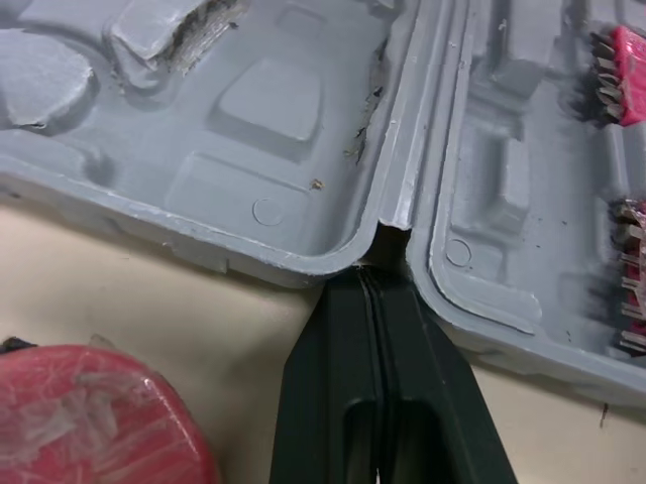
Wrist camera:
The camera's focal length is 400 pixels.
Between the red tape measure @ (91, 422) and the surface at (140, 332), the more distant from the lens is the surface at (140, 332).
Between the surface at (628, 268) and the surface at (604, 372), the more distant from the lens is the surface at (628, 268).
Between the surface at (63, 440) and the surface at (469, 31), the more distant from the lens is the surface at (469, 31).
Straight-line distance, the surface at (140, 332) to the surface at (378, 304): 2.0 inches.
The direct distance between the surface at (63, 440) and the surface at (114, 383) works out to 0.4 inches.
The straight-line distance between the surface at (469, 31) and the red tape measure @ (91, 422) is 5.2 inches.
